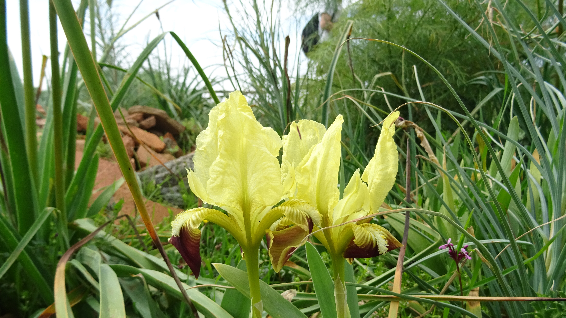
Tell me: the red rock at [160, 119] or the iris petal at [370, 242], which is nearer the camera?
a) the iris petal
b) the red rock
a) the iris petal
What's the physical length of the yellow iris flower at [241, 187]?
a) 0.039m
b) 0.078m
b) 0.078m
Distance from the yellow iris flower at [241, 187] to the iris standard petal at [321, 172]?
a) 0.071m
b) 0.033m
b) 0.033m
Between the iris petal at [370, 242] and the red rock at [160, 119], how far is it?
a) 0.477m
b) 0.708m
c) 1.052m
c) 1.052m
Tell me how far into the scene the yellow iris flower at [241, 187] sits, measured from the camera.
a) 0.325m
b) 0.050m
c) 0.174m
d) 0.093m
c) 0.174m
